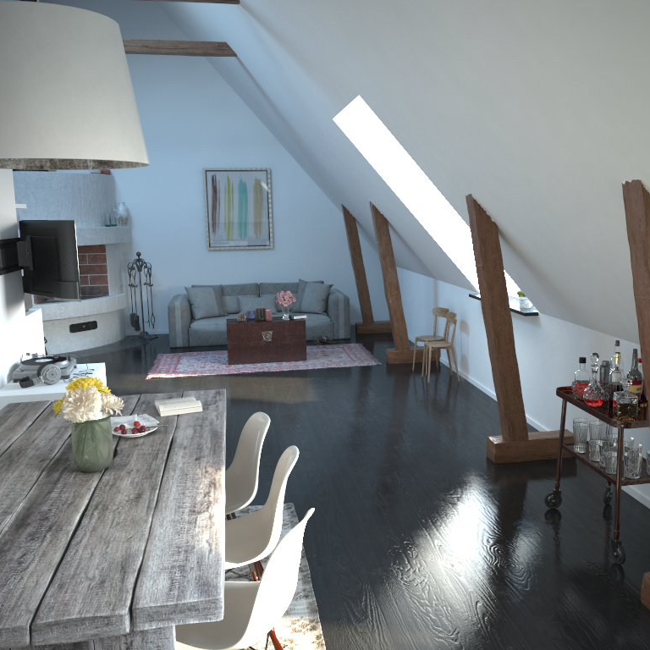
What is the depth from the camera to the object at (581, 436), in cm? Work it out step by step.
Edges: (581, 418), (581, 453)
Real size parallel to the image plane ~ 19.7 cm
Size in pixels = 453 - 418 = 35 px
Focal length ~ 750 px
Distance from the camera = focal length * real size / size in pixels = 750 * 19.7 / 35 = 422.1 cm
